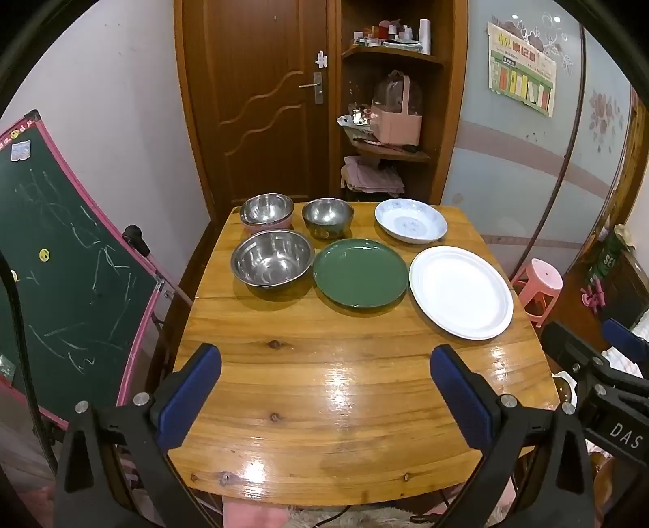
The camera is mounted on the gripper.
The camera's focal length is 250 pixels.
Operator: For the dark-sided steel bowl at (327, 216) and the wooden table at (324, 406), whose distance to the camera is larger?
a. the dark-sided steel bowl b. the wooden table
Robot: a.
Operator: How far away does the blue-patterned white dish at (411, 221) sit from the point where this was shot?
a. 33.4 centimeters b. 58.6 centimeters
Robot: b.
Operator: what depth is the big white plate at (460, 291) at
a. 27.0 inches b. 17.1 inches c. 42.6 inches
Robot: b.
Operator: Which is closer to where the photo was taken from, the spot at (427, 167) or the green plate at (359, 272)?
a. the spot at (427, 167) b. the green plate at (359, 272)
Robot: b.
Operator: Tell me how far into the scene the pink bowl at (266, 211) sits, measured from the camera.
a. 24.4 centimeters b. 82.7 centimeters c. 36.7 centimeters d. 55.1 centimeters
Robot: d.
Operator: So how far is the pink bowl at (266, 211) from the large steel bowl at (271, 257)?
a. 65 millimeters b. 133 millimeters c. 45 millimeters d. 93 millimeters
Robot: b.
